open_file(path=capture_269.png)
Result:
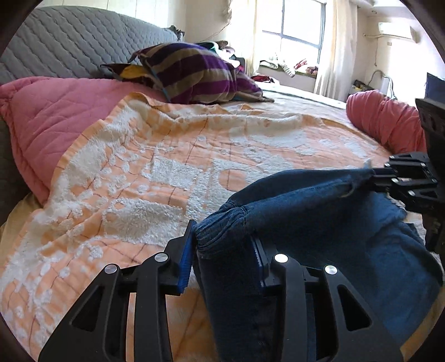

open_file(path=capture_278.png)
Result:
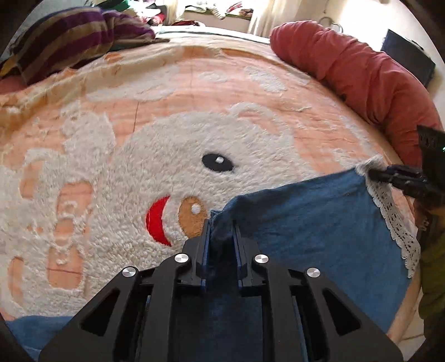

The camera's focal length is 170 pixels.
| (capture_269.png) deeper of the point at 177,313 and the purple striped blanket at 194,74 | The purple striped blanket at 194,74 |
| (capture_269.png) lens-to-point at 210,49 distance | 1329 millimeters |
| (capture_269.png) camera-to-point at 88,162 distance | 222 millimeters |
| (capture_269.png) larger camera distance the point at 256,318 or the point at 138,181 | The point at 138,181 |
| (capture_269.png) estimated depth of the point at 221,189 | 260 millimeters |
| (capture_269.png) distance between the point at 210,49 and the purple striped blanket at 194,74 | 1318 millimeters |
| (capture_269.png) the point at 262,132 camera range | 431 millimeters |
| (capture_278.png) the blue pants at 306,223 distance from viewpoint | 141 millimeters |
